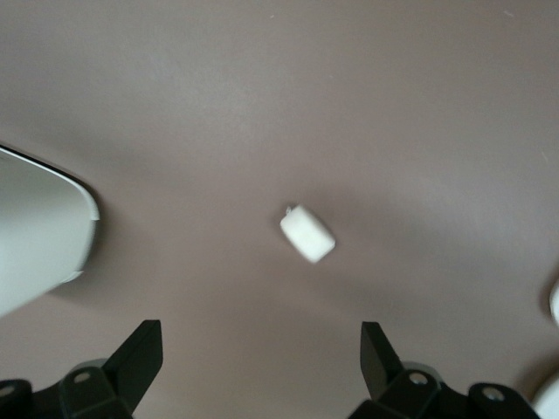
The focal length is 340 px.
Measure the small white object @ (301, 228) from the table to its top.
about 3.1 cm
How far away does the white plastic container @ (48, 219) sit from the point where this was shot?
about 32.5 cm
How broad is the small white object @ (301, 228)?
about 3.9 cm
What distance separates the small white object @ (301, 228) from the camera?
about 37.6 cm
